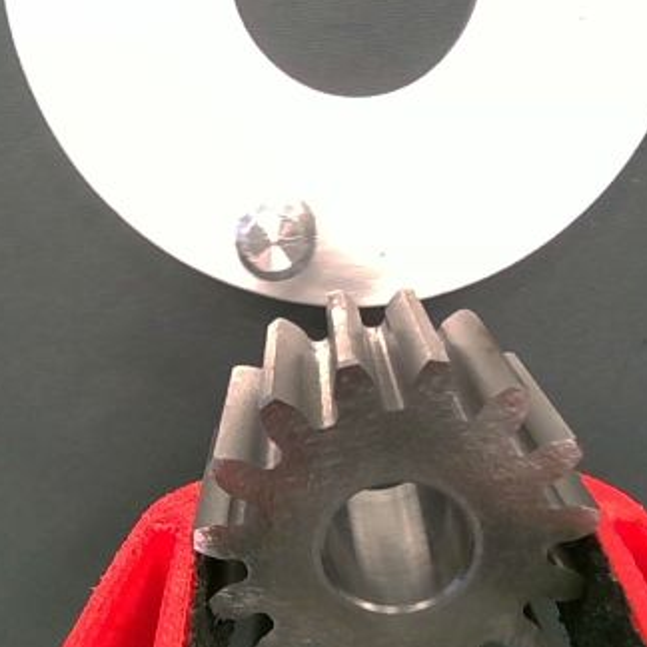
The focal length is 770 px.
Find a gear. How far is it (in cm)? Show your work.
Pixel: (344, 498)
Opposite edges: (211, 459), (567, 543)
Span in the image = √((567 − 211)² + (543 − 459)²) = 366 px
Real span ≈ 3.7 cm
Distance = focal length × real span / span in the image = 770 × 3.7 / 366 = 7.8 cm
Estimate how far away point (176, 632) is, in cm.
6.7
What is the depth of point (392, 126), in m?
0.156
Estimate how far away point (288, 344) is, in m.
0.088
